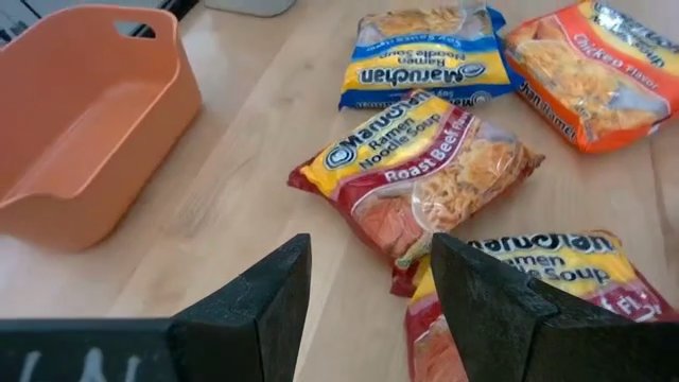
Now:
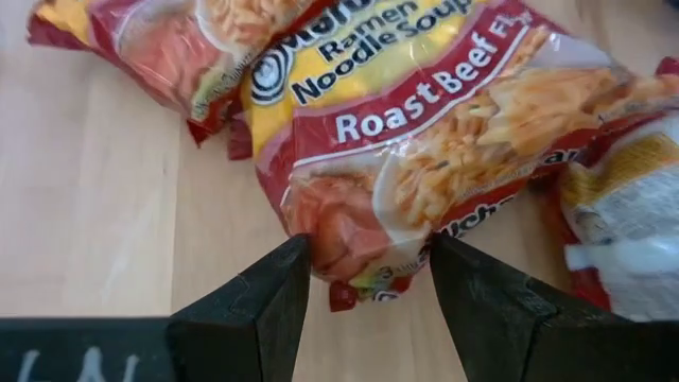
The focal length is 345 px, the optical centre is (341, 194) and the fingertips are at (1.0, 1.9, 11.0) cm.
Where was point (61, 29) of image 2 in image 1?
[310, 181]
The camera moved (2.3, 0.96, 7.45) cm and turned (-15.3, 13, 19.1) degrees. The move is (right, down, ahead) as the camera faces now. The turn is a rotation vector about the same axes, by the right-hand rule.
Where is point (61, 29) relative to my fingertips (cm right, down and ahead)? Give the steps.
Same point in image 1: (310, 181)
Lens distortion: small
Without the rotation = (310, 181) rotated by (15.3, -13, -19.1) degrees = (207, 110)
Shift in x = 207 − 61 = 146 px
Pixels from centre = 207 − 341 = -134 px
Depth = (focal length × move right − pixels from centre × move ahead) ÷ shift = (345 × 2.3 − (-134) × 7.45) ÷ 146 = (793.5 − (-998.3)) ÷ 146 = 1791.8 ÷ 146 = 12.3 cm
Right of the camera ≈ -10.2 cm
Down from the camera ≈ -6.0 cm
From the fingertips = (right, down, depth) − fingertips = (-10.2, -6.0, 12.3) − (1.0, 1.9, 11.0) = (-11.2, -7.9, 1.3) cm
Between the fingers? no
